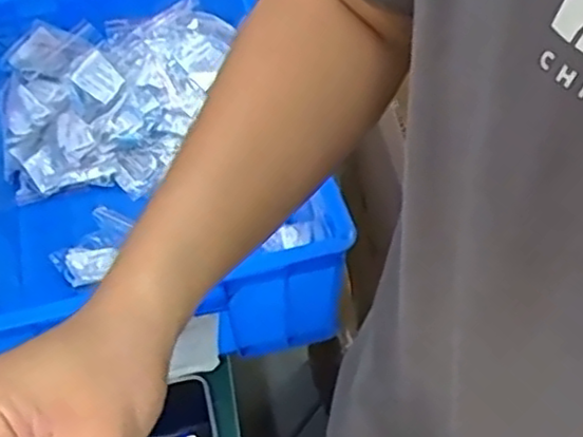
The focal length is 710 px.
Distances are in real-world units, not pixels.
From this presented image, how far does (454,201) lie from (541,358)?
65 millimetres

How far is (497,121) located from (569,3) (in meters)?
0.047

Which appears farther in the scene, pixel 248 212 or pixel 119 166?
pixel 119 166

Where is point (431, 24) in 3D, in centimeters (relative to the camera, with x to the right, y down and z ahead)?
(5.1, -7.1, 26.8)

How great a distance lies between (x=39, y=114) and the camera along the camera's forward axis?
869 millimetres

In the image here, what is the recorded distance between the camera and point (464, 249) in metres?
0.275

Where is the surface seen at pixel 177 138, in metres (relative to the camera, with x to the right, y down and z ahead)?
(-0.142, -0.099, 0.883)

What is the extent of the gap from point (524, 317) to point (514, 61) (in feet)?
0.283

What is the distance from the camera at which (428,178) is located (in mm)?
286

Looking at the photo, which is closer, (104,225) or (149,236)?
(149,236)

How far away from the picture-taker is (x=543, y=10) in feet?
0.717

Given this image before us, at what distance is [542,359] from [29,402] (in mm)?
180

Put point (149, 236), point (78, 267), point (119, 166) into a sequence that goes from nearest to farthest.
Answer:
point (149, 236), point (78, 267), point (119, 166)

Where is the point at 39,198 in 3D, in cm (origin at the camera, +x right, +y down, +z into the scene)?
(-30.8, -2.4, 85.3)

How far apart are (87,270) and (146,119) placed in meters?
0.203

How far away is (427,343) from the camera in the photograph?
0.306 metres

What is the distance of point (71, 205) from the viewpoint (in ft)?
2.804

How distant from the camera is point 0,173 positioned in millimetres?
840

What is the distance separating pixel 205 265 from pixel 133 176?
1.824ft

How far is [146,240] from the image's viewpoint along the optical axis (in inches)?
13.20

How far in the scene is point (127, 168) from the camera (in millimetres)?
869

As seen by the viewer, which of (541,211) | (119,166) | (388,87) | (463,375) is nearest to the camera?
(541,211)

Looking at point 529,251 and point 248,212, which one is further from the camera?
point 248,212
